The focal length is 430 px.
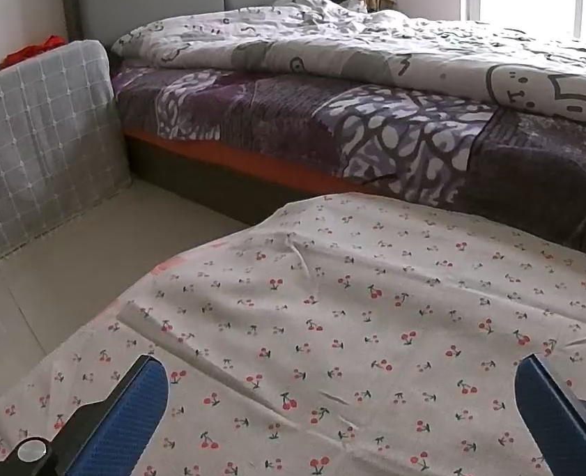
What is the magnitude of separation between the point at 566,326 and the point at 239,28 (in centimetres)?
163.8

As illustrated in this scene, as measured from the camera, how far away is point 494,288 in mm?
409

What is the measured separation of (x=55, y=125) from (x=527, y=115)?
1.247 meters

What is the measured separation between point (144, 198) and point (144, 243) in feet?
0.860

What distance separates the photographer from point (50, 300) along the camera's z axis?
94.2cm

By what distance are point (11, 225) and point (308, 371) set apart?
1178 millimetres

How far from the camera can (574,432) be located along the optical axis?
0.071 meters

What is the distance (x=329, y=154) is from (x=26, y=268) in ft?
3.042

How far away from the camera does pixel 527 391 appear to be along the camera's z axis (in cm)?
9.8

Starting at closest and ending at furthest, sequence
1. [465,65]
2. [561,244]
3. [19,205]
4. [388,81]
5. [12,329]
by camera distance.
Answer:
[561,244] < [465,65] < [388,81] < [12,329] < [19,205]

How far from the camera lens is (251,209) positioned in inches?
41.15

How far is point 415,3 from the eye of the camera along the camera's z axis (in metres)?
2.445

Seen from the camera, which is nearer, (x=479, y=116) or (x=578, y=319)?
(x=578, y=319)

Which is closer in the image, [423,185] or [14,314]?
[423,185]

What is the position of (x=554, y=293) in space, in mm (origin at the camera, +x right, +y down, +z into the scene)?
(272, 58, 389)

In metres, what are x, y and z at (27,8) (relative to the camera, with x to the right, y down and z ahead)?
(-1.086, -0.898, 1.286)

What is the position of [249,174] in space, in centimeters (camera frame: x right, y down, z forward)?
(-9.9, -14.3, 96.7)

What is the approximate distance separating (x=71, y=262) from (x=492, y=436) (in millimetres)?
1101

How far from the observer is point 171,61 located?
130.2cm

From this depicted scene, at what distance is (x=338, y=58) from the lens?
874 millimetres

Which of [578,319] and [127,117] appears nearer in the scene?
[578,319]

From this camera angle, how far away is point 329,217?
57.4cm

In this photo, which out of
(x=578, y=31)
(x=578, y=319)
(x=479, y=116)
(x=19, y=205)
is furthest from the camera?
(x=578, y=31)
